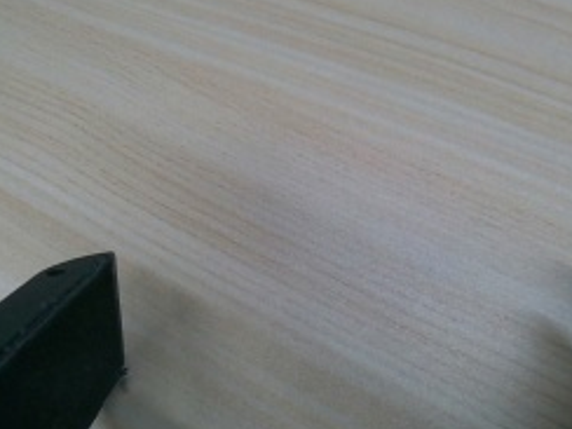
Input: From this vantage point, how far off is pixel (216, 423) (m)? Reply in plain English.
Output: Pixel (216, 423) is at a depth of 0.10 m.
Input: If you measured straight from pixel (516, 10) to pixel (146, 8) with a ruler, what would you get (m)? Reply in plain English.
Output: The actual distance between pixel (516, 10) and pixel (146, 8) is close to 0.11 m.
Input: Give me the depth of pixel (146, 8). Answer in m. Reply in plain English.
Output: The z-distance from the camera to pixel (146, 8) is 0.15 m.
